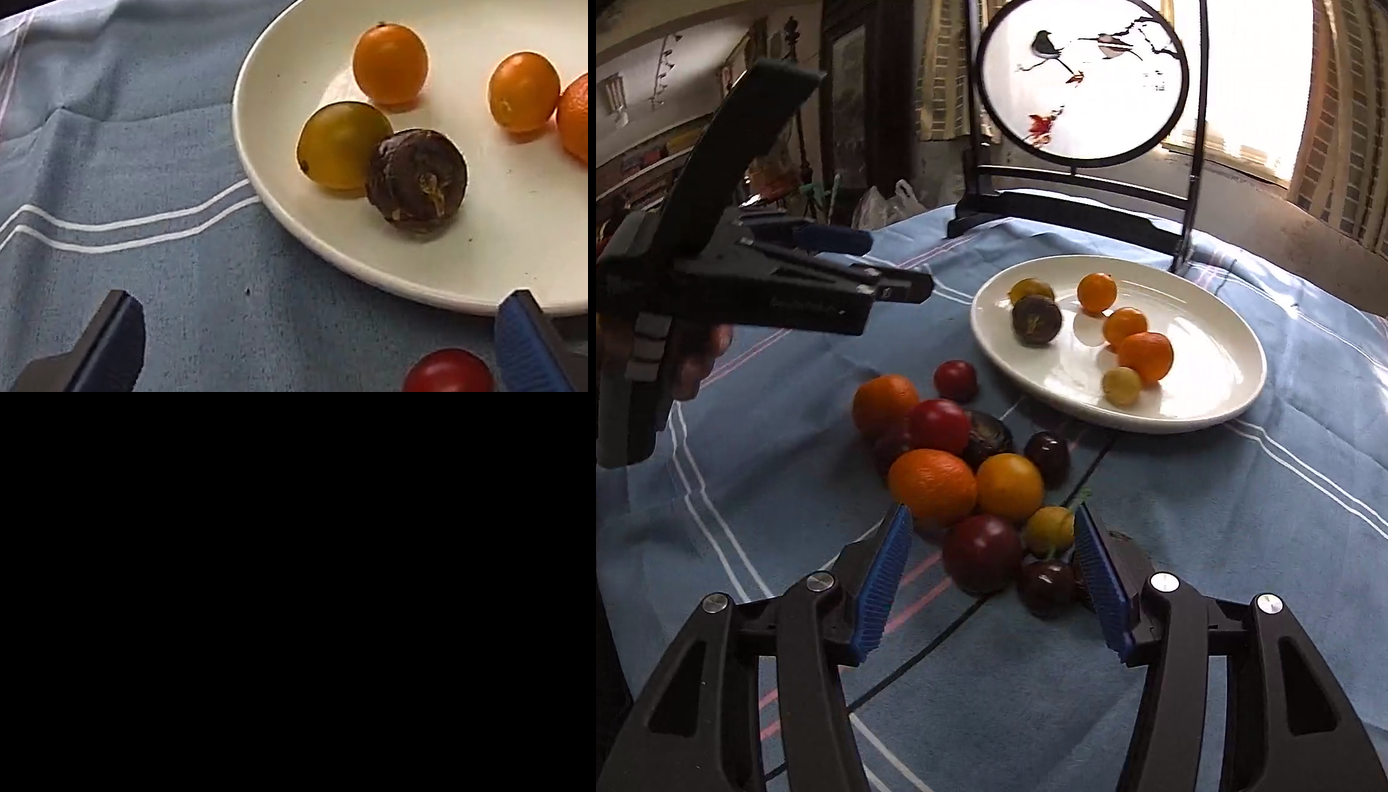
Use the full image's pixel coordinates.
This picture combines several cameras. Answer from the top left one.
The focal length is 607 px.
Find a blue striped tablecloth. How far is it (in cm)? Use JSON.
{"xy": [150, 130], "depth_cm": 33.0}
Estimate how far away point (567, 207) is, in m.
0.242
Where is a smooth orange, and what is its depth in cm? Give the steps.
Pixel: (389, 63)
Edges: (390, 23), (390, 110)
Size in pixels = 110 - 23 = 87 px
Physical size ≈ 4.3 cm
Distance = focal length · physical size / size in pixels = 607 · 4.3 / 87 = 30.0 cm
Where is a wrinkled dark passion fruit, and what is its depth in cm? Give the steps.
Pixel: (416, 180)
Edges: (399, 230), (432, 130)
Size in pixels = √((432 - 399)² + (230 - 130)²) = 105 px
Physical size ≈ 4.1 cm
Distance = focal length · physical size / size in pixels = 607 · 4.1 / 105 = 23.7 cm
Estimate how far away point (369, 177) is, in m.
0.235
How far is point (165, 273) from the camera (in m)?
0.256
